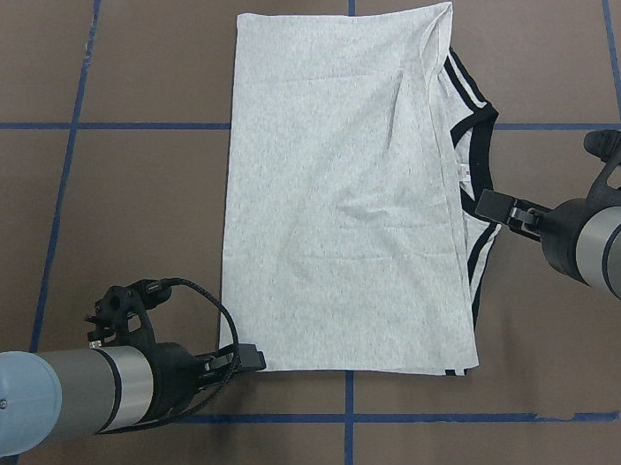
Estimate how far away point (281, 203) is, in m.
0.833
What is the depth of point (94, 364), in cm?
53.0
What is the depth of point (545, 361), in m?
0.788
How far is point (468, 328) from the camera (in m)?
0.776
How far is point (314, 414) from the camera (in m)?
0.760
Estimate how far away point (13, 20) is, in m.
0.954
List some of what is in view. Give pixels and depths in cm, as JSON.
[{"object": "grey cartoon print t-shirt", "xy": [354, 245], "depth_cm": 82.7}]
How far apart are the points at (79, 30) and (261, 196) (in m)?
0.402
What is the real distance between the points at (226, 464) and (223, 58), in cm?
56.9
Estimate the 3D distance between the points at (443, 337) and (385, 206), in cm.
19.1
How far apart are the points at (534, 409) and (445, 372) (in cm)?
11.8
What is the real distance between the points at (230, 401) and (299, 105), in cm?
41.8
